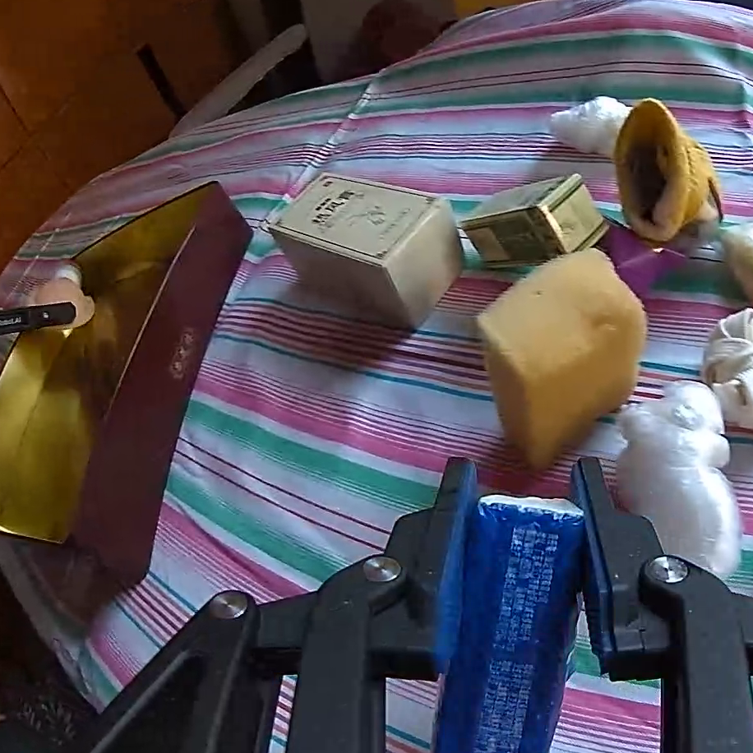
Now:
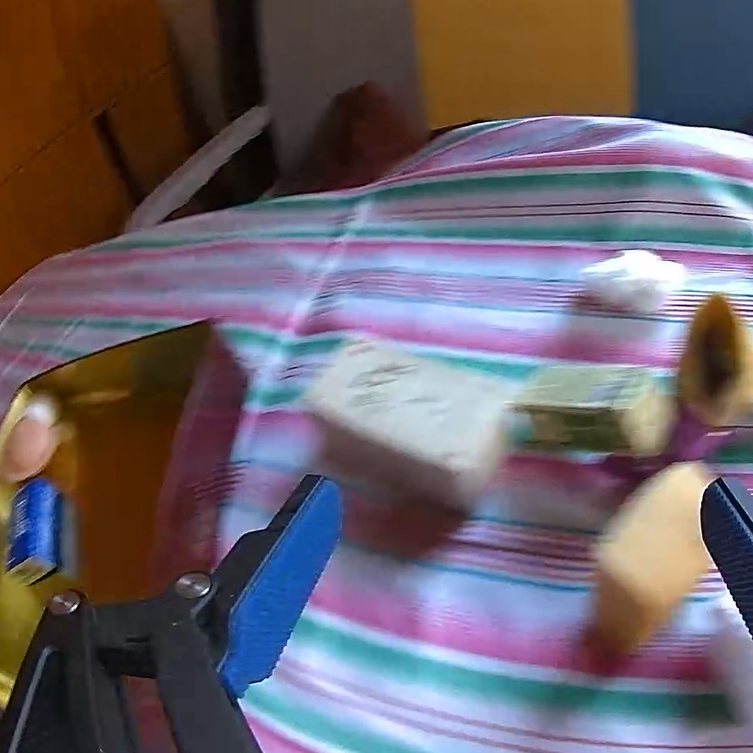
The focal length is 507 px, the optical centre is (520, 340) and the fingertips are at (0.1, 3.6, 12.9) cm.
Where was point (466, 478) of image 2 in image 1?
[403, 280]
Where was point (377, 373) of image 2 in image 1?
[339, 198]
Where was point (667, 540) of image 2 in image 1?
[543, 312]
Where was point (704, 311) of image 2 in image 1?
[633, 121]
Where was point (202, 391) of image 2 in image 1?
[198, 236]
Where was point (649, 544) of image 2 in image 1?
[522, 315]
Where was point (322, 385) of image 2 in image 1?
[292, 213]
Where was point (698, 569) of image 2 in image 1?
[583, 349]
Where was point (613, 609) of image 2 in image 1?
[503, 395]
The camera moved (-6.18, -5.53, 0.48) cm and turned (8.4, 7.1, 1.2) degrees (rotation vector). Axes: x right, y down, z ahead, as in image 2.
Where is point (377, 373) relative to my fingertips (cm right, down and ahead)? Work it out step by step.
Same point in image 1: (339, 198)
Lens distortion: too large to triangulate
Depth: about 24.7 cm
Right of the camera: about -7.2 cm
Down from the camera: about 1.7 cm
Offset = (right, down, depth) - fingertips = (-7.2, 1.7, 24.7) - (0.1, 3.6, 12.9) = (-7.3, -1.9, 11.8) cm
Between the fingers? no
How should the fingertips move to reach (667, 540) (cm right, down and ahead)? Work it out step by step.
Same point in image 1: (543, 312)
Lens distortion: noticeable, but triangulation still works here
Corrected for the turn = (543, 312) rotated by (-8.4, -7.1, -1.2) degrees = (480, 387)
Disparity in x = 480 - 667 = -187 px
Pixels from centre = 480 - 520 = -40 px
Depth = (focal length * move right - pixels from centre * move ahead) / disparity = (507 * (-6.18) - (-40) * 0.48) / (-187) = (-3133.26 - (-19.2)) / (-187) = -3114.06 / (-187) = 16.7 cm
Right of the camera: about 5.2 cm
Down from the camera: about 7.2 cm
Offset = (right, down, depth) - fingertips = (5.2, 7.2, 16.7) - (0.1, 3.6, 12.9) = (5.1, 3.6, 3.8) cm
Between the fingers? no
